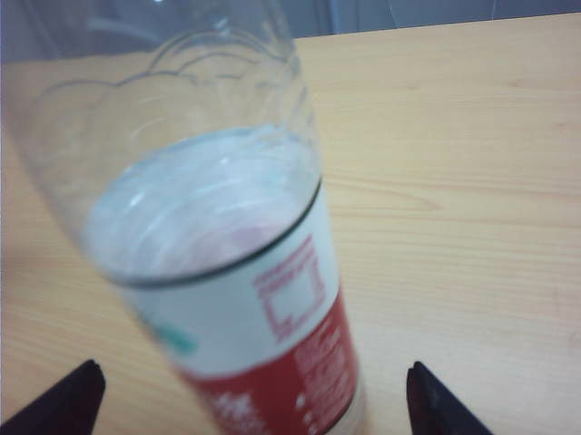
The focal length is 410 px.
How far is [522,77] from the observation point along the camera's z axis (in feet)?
1.28

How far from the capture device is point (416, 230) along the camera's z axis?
264 mm

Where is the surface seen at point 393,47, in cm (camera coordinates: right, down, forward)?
(12.0, -20.8, 51.1)

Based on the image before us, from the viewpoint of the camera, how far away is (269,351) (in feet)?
0.35

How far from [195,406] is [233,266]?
0.14 m

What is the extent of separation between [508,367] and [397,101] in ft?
0.92

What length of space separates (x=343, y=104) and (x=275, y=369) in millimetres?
349

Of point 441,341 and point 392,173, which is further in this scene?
point 392,173

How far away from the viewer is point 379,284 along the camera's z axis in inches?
9.32

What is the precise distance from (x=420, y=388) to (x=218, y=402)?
0.06 metres

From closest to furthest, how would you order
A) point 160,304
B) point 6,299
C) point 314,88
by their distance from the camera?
point 160,304 → point 6,299 → point 314,88

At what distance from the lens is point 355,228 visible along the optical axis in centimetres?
27.5

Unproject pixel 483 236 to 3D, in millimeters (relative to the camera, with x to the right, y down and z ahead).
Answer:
(113, 12, 250)

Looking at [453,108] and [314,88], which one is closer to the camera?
[453,108]

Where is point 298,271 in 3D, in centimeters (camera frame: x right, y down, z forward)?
(0.1, 1.3, 9.8)

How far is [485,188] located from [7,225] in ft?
1.28

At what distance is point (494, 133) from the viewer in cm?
33.0

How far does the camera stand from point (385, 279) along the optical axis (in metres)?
0.24

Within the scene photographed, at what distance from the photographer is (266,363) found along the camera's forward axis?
0.362 ft

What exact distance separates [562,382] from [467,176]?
15.5 cm

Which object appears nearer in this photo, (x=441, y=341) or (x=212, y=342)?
(x=212, y=342)

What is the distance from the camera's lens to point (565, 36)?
44.5 cm

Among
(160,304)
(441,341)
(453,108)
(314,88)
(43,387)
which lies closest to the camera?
(160,304)
